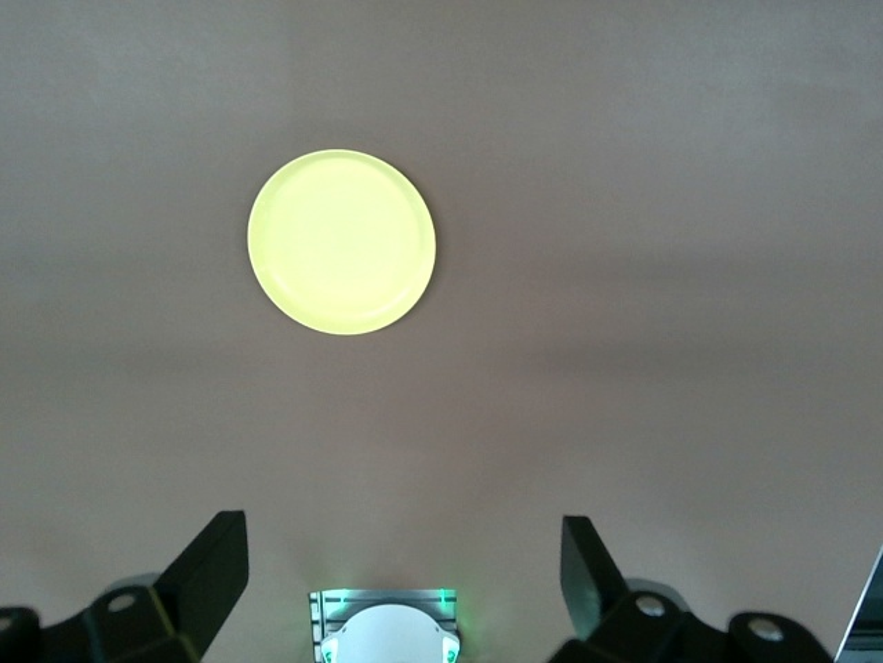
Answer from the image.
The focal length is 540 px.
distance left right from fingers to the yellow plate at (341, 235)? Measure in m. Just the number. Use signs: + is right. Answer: -0.090
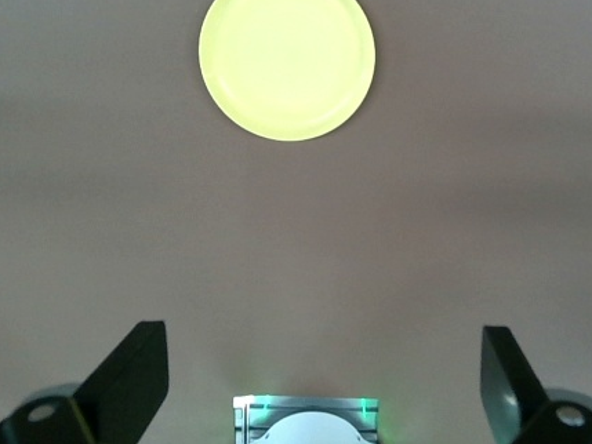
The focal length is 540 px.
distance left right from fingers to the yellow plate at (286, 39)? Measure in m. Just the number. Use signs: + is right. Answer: -0.069
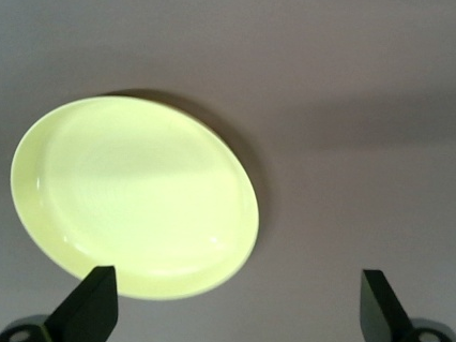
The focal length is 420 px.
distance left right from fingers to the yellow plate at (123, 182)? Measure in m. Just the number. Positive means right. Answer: -0.099
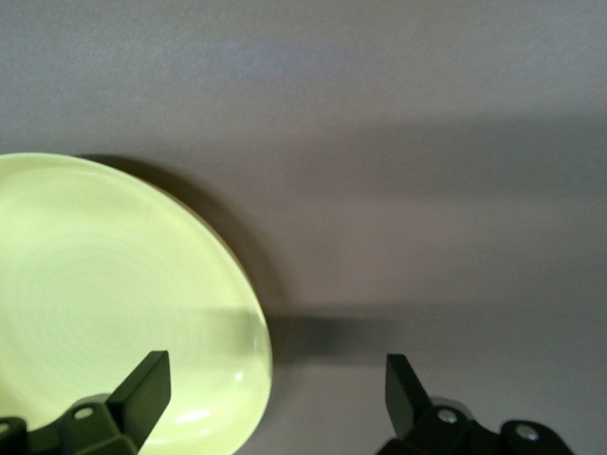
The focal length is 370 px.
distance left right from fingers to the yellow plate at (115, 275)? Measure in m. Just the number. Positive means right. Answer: -0.081
